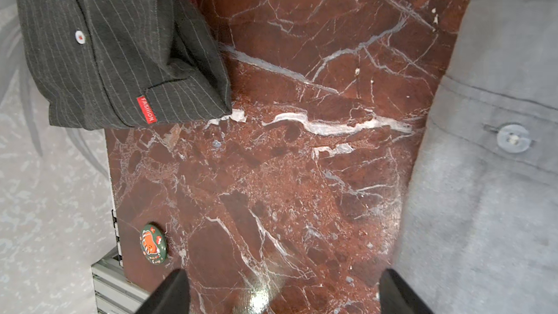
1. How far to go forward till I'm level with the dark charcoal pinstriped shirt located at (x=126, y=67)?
around 19.2 centimeters
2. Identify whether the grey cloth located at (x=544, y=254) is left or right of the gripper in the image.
right
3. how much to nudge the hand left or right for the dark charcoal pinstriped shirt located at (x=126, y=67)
13.9 centimeters to the left
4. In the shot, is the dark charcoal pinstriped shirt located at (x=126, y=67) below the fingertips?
no
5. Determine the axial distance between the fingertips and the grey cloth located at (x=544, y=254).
around 2.4 centimeters
